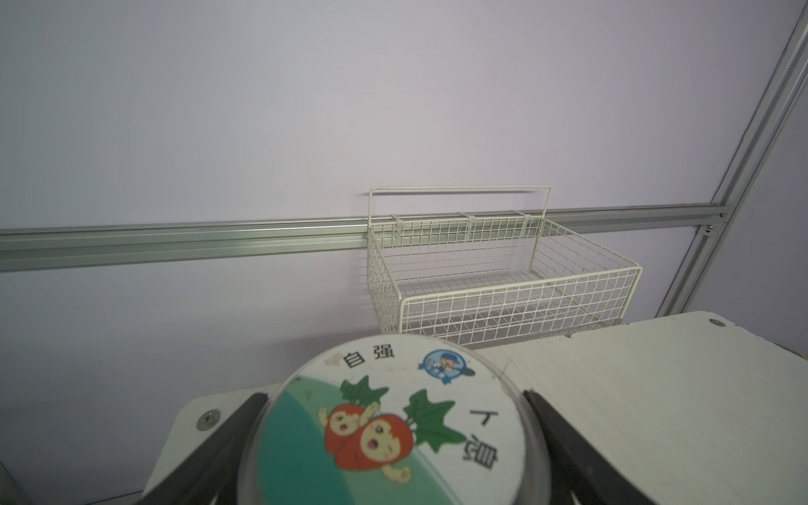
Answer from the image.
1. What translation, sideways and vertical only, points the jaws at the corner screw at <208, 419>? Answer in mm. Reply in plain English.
In the wrist camera view, aligning the jaws with the corner screw at <208, 419> takes a move of 115 mm left and 77 mm down.
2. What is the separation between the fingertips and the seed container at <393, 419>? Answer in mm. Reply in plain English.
Distance from the claw tips to the seed container at <393, 419> is estimated at 21 mm.
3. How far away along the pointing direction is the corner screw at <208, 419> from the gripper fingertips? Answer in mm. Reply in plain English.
The fingertips would draw level with the corner screw at <208, 419> after a forward move of 48 mm.
